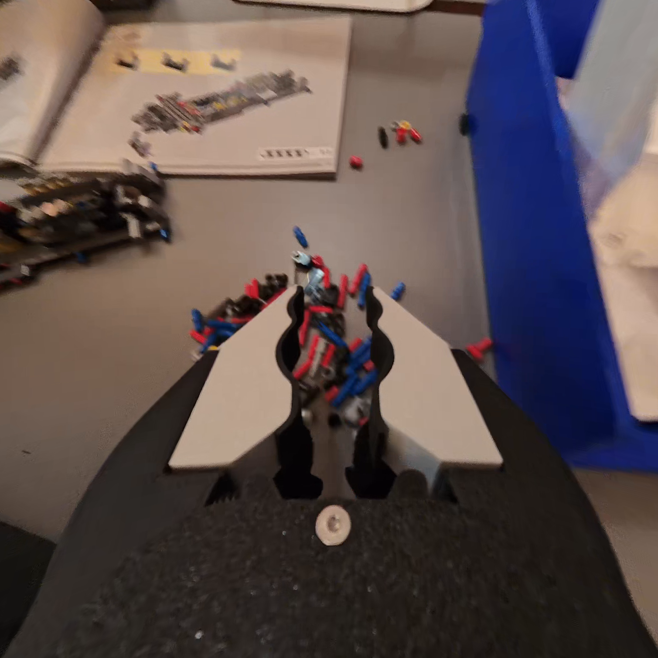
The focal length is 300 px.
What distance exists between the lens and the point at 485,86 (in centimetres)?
19.0

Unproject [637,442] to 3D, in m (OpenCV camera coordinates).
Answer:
(0.127, 0.046, 0.119)

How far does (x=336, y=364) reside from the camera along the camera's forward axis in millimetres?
188

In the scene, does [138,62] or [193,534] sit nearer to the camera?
[193,534]

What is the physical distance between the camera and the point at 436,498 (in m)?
0.067

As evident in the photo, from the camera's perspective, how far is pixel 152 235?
0.770 feet

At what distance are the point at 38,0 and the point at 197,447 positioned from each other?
479 millimetres

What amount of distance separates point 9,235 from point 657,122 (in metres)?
0.396

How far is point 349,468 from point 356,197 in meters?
0.190

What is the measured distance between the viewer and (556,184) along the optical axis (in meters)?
0.105

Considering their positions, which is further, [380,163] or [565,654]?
[380,163]

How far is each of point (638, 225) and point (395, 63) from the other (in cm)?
24.8

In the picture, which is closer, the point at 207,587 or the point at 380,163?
the point at 207,587

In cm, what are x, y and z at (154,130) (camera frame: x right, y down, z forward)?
(-15.2, -17.6, 26.3)

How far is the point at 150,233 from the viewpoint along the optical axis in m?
0.235

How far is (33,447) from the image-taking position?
196mm

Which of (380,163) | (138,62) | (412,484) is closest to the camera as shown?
(412,484)

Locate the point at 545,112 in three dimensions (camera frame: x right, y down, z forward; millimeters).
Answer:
(86, -86, 112)

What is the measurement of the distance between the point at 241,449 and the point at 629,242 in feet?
0.653

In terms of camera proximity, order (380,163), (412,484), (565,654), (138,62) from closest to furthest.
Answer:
(565,654)
(412,484)
(380,163)
(138,62)

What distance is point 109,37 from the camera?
30.6 centimetres

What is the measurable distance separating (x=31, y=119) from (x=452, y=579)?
416mm

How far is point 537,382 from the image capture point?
12.4 centimetres
